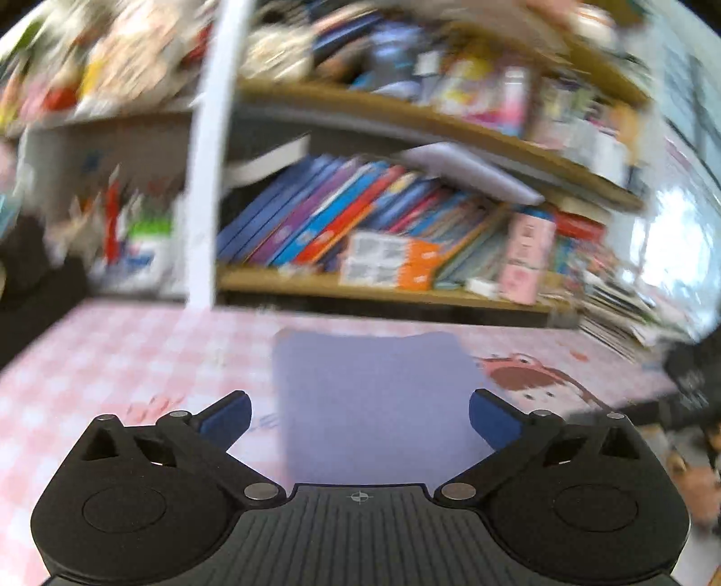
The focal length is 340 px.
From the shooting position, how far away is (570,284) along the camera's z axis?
0.664 m

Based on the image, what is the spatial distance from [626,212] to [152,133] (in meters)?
1.166

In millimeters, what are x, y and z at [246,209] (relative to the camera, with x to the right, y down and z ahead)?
(-182, -162, 495)

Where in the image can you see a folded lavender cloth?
(373, 397)

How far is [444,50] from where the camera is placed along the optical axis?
457 millimetres

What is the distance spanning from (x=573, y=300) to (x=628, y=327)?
0.547 ft

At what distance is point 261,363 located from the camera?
1.099 feet

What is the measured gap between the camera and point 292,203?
507mm

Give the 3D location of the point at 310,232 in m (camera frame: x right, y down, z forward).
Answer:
(-0.082, -0.126, 0.524)

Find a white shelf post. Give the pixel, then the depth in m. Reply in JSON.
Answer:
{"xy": [211, 180], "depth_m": 0.386}

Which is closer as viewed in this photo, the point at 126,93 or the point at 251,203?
the point at 126,93

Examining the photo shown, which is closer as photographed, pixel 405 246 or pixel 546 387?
pixel 546 387

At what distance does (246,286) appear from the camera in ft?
1.558

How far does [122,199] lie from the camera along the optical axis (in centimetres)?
52.0

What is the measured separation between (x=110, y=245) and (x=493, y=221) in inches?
25.76

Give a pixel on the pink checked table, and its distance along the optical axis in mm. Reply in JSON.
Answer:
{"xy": [134, 352], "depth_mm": 300}

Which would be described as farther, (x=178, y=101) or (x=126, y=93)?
(x=178, y=101)

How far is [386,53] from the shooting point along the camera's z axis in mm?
410

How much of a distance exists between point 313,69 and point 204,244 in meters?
0.319

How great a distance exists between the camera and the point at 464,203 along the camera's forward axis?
56.0 cm
